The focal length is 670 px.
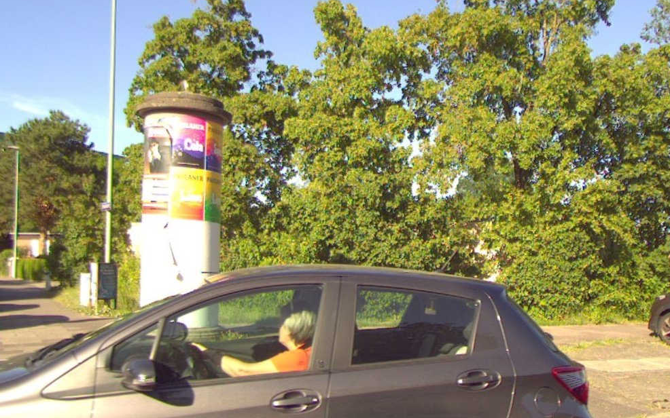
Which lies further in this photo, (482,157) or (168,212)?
(482,157)

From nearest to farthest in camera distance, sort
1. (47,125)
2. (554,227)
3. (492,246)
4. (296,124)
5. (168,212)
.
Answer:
(168,212) → (554,227) → (296,124) → (492,246) → (47,125)

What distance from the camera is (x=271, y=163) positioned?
2207 centimetres

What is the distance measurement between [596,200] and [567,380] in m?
13.8

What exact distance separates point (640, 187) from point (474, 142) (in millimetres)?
4773

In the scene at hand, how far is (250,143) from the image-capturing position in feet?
61.9

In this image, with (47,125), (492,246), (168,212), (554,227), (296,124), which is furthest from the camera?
(47,125)

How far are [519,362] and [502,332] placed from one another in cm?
54

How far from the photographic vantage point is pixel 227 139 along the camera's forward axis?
18.5 m

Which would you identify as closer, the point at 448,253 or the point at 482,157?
the point at 448,253

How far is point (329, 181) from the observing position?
16887mm

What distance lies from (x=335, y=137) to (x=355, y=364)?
14976 millimetres

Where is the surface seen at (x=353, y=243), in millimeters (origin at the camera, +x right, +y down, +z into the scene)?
(455, 850, 17137)

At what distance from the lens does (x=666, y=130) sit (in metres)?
19.4

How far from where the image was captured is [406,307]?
3441mm

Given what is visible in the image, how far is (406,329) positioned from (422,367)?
0.21m

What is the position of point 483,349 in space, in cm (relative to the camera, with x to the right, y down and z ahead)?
(88, 80, 390)

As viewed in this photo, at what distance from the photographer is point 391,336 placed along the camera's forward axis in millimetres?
3320

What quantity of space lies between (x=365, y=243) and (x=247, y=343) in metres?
13.0

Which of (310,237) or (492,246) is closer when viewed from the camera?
(310,237)

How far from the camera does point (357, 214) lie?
16820 millimetres

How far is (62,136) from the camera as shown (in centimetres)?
5338

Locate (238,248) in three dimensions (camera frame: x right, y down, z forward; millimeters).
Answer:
(-2634, 1031, 18329)
